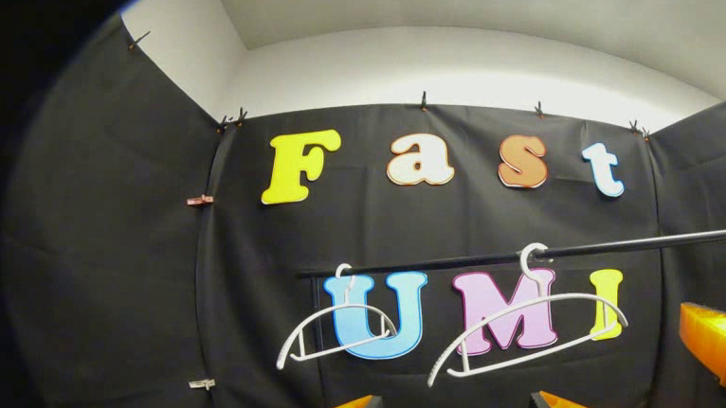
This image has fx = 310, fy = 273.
- sensor-to-spot at (525, 340) distance: 24.9 inches
- more distant: the spot at (616, 133) or the spot at (598, 377): the spot at (616, 133)
- the spot at (640, 92) depth value: 39.1 inches
- line length the spot at (422, 234) to the spot at (231, 316): 26.0 inches
- foreground pick, the spot at (306, 404) vs the spot at (231, 316): the spot at (306, 404)
- the spot at (306, 404) / the spot at (616, 133) distance: 57.1 inches
- depth of the spot at (422, 234): 31.7 inches
